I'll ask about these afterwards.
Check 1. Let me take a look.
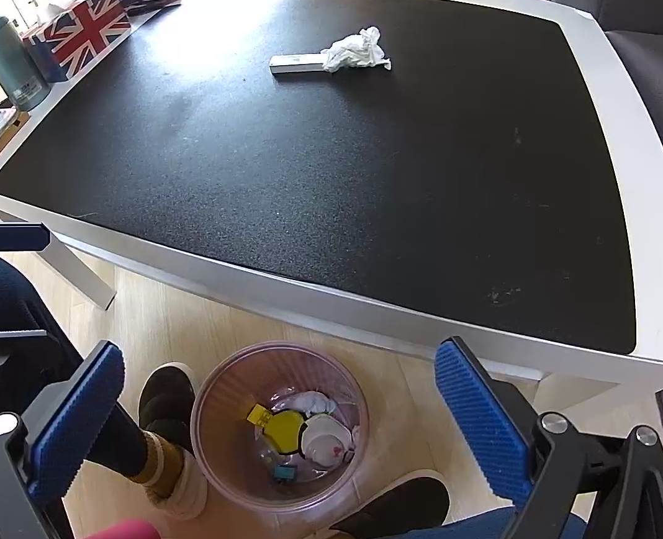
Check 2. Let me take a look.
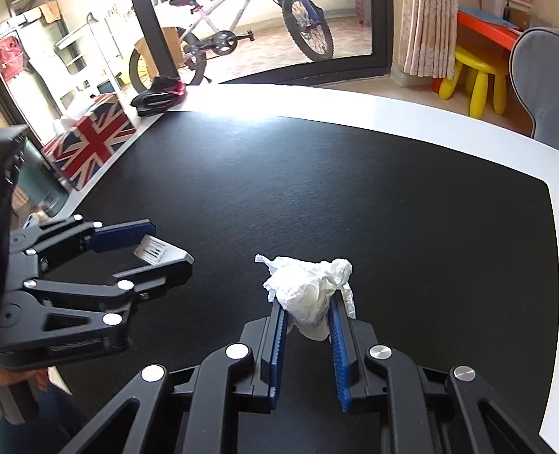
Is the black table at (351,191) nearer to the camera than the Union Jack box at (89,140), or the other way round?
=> The black table
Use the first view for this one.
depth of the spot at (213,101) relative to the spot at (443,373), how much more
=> About 217 mm
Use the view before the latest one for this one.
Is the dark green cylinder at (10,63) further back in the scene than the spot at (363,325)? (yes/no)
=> Yes
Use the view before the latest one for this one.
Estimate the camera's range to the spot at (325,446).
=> About 560 mm
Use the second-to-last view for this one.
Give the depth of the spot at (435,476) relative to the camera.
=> About 527 mm
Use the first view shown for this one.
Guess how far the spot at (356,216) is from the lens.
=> About 245 mm
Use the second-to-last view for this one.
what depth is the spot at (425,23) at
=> About 376 mm
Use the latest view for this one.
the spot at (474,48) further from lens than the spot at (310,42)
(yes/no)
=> No
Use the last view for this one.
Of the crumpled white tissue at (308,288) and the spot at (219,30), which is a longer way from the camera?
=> The spot at (219,30)
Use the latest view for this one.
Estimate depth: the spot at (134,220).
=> About 319 mm
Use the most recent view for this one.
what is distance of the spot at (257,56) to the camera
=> About 1446 mm
